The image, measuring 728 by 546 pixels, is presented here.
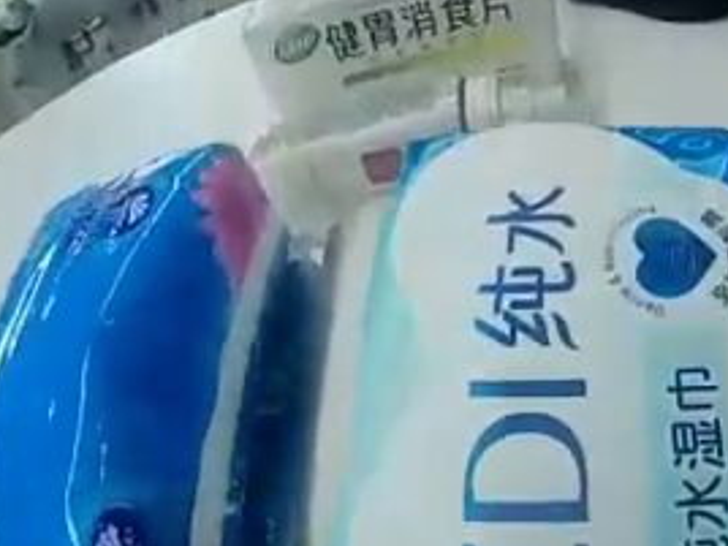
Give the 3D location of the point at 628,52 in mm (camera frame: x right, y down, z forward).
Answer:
(102, -95, 208)

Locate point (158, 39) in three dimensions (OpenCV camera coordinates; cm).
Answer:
(-18.4, -18.9, 42.7)

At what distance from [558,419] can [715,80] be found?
183 millimetres

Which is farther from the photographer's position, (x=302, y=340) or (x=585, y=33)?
(x=585, y=33)

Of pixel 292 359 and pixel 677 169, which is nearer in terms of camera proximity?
pixel 677 169

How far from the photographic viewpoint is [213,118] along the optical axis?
0.972 ft

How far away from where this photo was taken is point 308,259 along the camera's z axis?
7.86 inches

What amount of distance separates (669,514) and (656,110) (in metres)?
0.170

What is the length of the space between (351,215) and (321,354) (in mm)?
54

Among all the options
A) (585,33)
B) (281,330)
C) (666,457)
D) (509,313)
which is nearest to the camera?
(666,457)

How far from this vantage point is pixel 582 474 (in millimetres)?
65

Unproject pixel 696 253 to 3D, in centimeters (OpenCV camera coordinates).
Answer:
(5.1, -0.4, 7.8)

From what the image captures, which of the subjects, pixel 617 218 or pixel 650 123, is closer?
pixel 617 218

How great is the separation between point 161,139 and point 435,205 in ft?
0.837

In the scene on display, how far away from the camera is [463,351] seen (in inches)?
3.25

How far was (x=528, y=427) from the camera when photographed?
72 millimetres

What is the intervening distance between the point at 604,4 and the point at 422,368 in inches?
8.93

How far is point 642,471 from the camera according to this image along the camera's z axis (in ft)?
0.205

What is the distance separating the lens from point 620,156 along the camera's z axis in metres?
0.094

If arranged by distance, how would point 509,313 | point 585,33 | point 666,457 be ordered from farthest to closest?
1. point 585,33
2. point 509,313
3. point 666,457

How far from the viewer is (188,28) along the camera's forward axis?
0.407 metres

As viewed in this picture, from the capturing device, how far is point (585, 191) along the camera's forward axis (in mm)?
92

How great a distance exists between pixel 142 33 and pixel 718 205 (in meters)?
0.507
